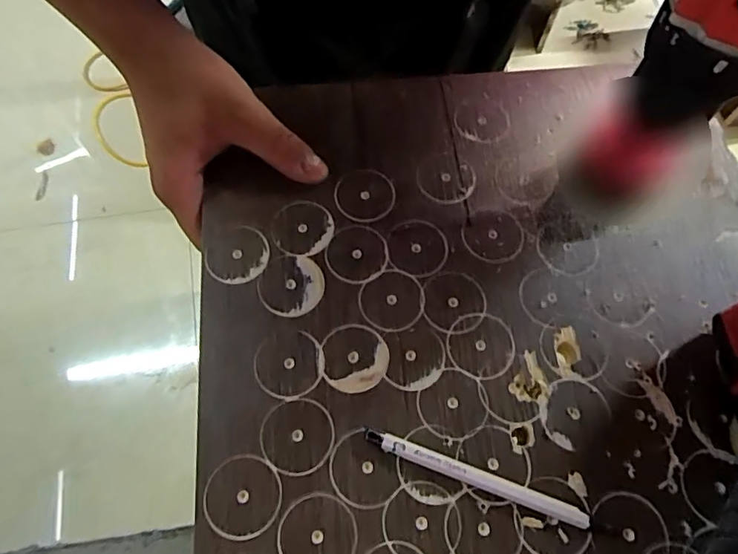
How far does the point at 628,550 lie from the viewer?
0.230 m

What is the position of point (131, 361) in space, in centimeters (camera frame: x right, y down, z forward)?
(-52.4, 18.6, 114.5)

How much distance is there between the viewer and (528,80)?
339mm

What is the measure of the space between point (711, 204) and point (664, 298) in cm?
7.3

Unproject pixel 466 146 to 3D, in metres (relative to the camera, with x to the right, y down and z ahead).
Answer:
(0.060, -0.080, 0.317)

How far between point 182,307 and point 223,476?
3.450 feet

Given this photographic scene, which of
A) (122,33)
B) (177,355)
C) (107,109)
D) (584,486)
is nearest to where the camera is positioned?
(584,486)

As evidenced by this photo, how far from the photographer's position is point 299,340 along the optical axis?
26.6 centimetres

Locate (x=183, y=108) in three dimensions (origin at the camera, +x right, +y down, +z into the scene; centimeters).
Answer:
(-10.0, -9.1, 27.9)

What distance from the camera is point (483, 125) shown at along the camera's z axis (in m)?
0.323

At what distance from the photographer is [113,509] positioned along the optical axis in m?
1.001

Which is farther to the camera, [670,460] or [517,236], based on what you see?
[517,236]

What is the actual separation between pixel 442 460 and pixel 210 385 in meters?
0.117

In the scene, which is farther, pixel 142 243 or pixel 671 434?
pixel 142 243

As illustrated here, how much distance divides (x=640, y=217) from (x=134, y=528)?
3.525 feet

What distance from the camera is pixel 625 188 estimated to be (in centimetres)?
31.0

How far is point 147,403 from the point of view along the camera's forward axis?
43.40 inches

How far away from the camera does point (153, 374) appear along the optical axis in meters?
1.159

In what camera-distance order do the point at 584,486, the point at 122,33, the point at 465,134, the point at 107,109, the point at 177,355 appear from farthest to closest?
the point at 177,355
the point at 107,109
the point at 465,134
the point at 122,33
the point at 584,486

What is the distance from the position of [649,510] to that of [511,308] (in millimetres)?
111

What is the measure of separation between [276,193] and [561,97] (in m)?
0.193

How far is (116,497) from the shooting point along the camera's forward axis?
1009 millimetres

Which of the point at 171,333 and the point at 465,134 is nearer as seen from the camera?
the point at 465,134
